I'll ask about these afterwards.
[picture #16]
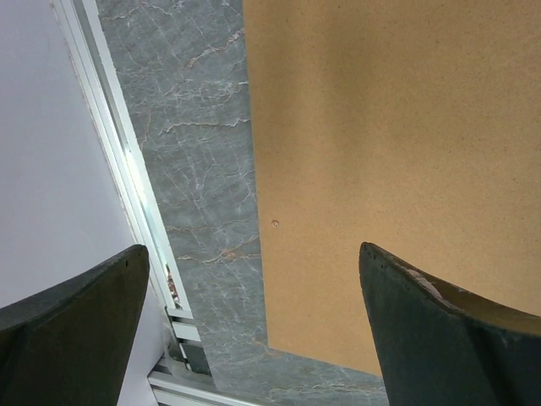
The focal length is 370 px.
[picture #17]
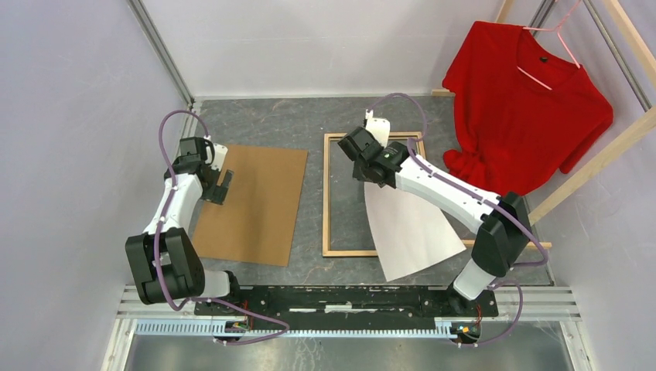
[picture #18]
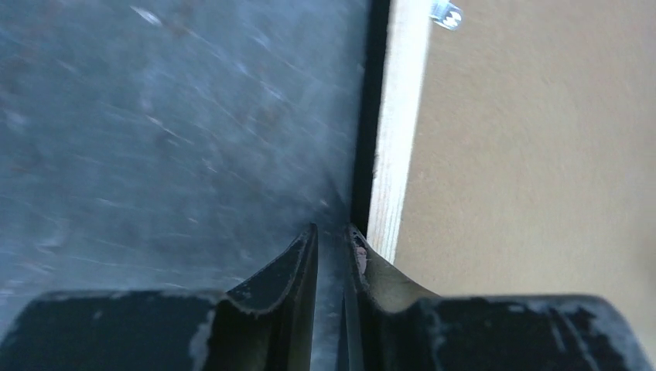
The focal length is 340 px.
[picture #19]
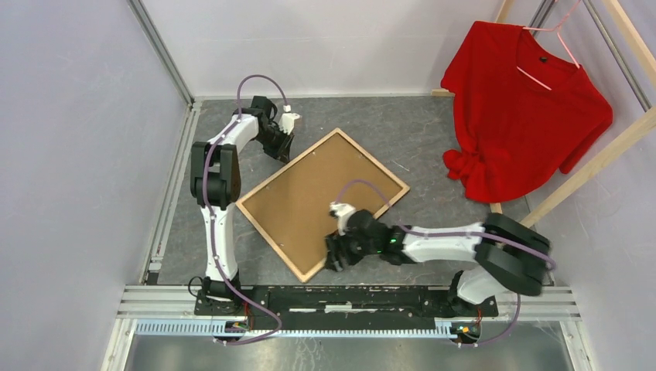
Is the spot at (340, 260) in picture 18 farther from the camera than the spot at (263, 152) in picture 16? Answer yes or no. No.
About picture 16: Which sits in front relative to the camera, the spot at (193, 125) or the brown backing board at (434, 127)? brown backing board at (434, 127)
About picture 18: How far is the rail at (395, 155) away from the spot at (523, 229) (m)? 0.103
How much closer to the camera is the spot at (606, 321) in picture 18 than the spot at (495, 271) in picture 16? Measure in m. 0.176
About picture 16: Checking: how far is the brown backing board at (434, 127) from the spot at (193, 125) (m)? 0.140
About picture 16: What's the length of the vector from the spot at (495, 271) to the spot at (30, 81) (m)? 0.340
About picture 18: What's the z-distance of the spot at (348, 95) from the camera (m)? 0.130
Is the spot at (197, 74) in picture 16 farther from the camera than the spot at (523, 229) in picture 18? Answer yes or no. Yes.
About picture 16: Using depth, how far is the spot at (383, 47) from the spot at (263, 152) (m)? 0.086
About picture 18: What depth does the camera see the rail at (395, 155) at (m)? 0.137
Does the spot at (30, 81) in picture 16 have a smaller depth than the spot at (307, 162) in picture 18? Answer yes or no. No.
